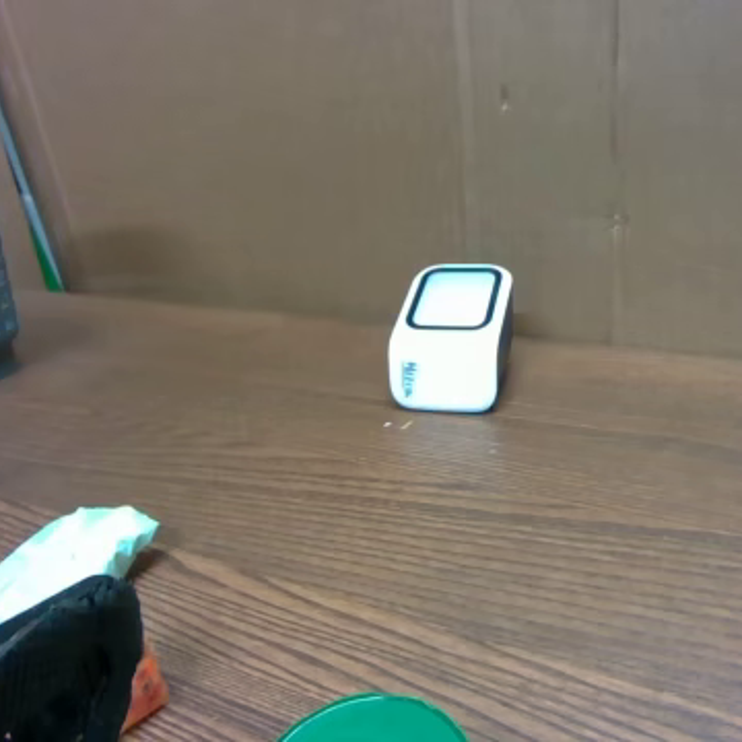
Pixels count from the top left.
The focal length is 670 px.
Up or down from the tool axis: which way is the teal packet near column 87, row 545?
down
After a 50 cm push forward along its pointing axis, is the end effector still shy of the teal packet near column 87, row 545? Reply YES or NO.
NO
